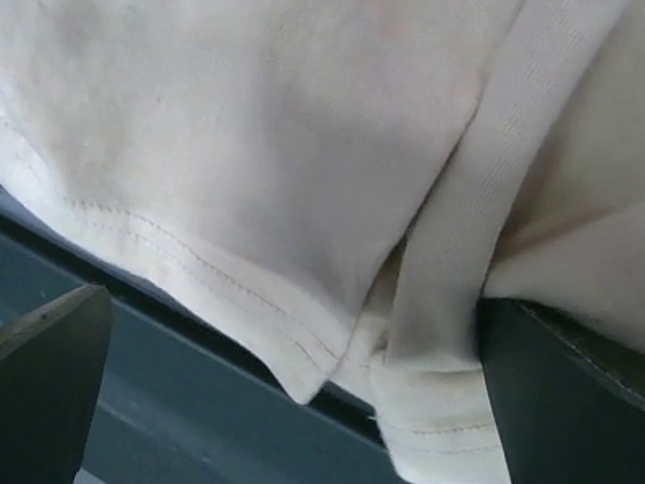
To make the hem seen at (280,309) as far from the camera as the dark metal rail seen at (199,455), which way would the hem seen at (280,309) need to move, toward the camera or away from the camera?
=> Away from the camera.
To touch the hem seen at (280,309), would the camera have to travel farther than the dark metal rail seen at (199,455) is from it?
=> No.
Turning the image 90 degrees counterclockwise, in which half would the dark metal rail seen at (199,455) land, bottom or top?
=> Bottom.
